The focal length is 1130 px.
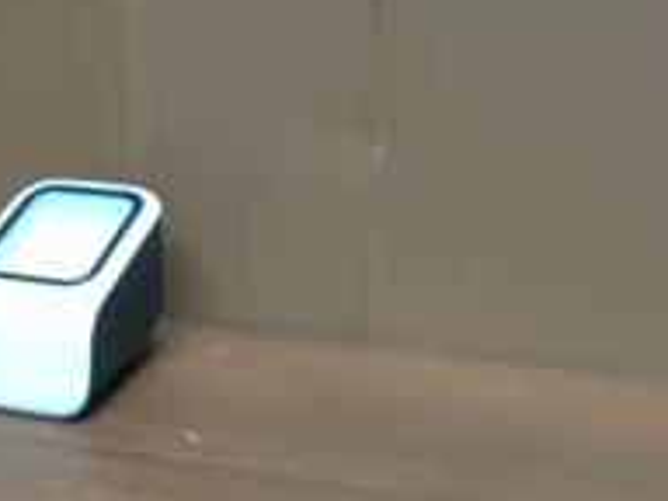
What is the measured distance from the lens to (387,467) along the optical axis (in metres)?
0.519

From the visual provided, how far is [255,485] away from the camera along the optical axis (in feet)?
1.645

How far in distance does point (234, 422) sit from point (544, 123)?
22.1 centimetres

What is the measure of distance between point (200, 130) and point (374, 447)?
0.221 m

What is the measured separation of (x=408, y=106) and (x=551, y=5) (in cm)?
8.7

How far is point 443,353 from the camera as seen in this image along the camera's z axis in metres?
0.651

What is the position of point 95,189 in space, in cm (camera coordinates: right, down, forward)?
(-13.3, -3.3, 62.4)

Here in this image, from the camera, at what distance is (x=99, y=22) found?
2.135 feet

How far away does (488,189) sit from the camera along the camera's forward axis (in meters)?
0.618

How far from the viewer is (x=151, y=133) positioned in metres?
0.663

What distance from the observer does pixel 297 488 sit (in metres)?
0.499

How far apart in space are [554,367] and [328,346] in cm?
12.7

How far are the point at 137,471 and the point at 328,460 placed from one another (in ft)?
0.293

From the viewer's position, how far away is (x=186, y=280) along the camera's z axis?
68.5 centimetres

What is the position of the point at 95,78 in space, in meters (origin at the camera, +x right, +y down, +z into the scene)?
(-0.140, -0.099, 0.662)

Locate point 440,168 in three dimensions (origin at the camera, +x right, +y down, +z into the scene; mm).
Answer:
(55, -42, 622)

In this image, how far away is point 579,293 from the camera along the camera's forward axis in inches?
24.46
